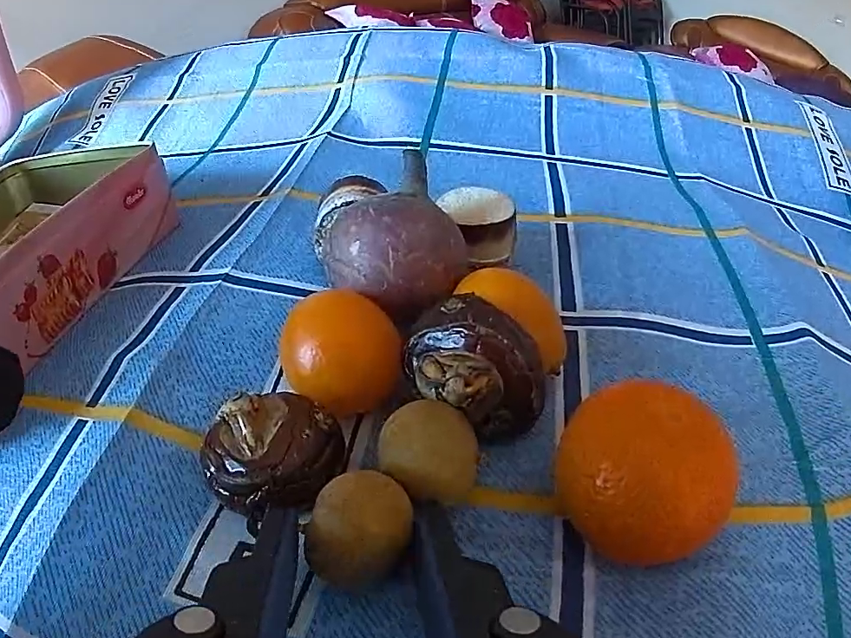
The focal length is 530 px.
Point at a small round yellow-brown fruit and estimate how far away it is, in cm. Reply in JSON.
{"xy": [360, 524], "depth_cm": 10.7}
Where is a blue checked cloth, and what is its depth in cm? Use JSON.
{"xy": [683, 160], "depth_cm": 27.2}
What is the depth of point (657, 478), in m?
0.101
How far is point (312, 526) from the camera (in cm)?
11.2
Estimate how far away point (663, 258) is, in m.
0.198
